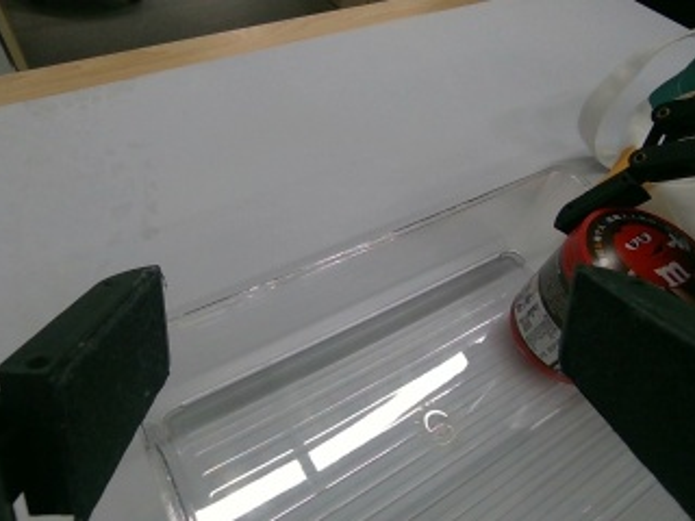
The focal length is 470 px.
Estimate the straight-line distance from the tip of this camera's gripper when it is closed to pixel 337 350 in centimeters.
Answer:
16.3

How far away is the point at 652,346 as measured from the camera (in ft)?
0.241

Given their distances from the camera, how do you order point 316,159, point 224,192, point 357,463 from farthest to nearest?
point 316,159 > point 224,192 > point 357,463

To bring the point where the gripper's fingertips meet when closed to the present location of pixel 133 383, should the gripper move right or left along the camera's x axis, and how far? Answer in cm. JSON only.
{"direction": "left", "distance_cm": 3.8}

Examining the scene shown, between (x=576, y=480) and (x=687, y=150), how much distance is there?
16.5 centimetres

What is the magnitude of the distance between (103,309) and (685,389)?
0.087m

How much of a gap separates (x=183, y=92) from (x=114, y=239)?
6.67 inches

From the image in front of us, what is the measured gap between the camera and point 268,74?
0.432 metres

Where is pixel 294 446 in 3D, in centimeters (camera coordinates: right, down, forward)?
(-2.7, 9.3, 23.5)

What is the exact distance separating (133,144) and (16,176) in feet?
0.277

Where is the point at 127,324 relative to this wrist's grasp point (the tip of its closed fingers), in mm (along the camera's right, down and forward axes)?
(-38, 3, -38)

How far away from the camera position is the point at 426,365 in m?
0.272

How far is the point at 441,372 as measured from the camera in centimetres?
27.1

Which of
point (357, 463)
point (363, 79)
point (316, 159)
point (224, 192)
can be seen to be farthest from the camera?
point (363, 79)

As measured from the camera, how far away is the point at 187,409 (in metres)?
0.238

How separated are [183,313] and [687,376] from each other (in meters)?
0.250

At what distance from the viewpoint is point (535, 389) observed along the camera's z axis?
0.272 m

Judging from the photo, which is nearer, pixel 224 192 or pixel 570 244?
pixel 570 244

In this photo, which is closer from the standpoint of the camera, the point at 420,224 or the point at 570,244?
the point at 570,244

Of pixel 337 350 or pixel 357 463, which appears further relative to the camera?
pixel 337 350

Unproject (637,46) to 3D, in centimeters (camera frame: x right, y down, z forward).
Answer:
(32.8, -24.3, 55.7)

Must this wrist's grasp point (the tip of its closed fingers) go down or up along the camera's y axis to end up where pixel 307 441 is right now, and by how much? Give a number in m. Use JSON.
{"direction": "down", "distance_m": 0.084}

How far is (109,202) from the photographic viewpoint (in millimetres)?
316

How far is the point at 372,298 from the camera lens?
0.973 feet

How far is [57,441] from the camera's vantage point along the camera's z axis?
0.060m

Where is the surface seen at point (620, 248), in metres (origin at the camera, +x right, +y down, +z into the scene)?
(0.124, -0.005, 0.224)

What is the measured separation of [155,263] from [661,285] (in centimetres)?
26.9
